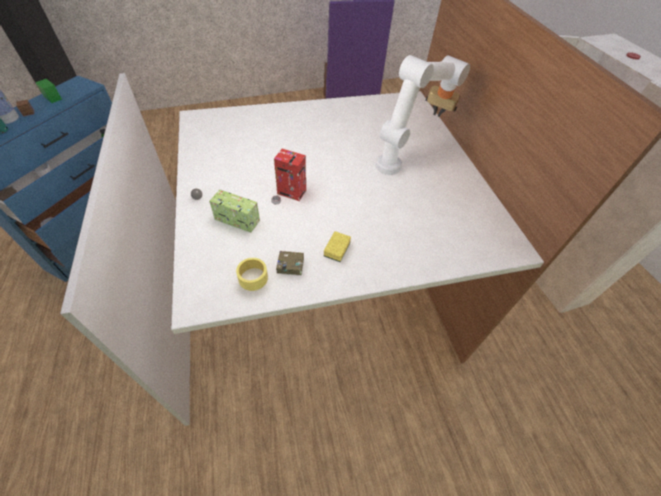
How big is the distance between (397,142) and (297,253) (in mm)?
560

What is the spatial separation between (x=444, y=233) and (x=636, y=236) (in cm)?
100.1

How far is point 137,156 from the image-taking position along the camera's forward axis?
59.86 inches

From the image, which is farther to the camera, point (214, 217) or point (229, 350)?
point (229, 350)

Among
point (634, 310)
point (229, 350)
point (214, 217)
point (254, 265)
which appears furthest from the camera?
point (634, 310)

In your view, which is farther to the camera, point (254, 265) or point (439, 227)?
point (439, 227)

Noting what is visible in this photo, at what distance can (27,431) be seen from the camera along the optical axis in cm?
163.1

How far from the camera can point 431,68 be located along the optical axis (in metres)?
1.21

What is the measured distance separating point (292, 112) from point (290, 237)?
0.77 metres

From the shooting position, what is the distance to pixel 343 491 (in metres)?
1.54

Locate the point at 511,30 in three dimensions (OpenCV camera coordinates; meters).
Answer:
(0.597, -0.720, 1.212)

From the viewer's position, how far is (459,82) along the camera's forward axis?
4.333ft

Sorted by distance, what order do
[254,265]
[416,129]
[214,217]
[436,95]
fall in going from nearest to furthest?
[254,265] < [214,217] < [436,95] < [416,129]

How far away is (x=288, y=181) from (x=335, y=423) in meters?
1.14

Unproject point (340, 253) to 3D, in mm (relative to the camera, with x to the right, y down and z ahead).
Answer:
(33, 17, 1172)

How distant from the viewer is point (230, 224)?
49.64 inches

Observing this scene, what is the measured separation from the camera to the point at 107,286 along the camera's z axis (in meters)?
1.06

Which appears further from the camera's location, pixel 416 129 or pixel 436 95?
pixel 416 129

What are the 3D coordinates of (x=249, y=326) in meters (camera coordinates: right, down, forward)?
(-0.437, 0.424, 1.989)

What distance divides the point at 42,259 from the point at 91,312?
1366 mm

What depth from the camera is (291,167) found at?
4.071ft

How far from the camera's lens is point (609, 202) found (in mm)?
1695

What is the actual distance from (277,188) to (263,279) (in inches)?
15.74
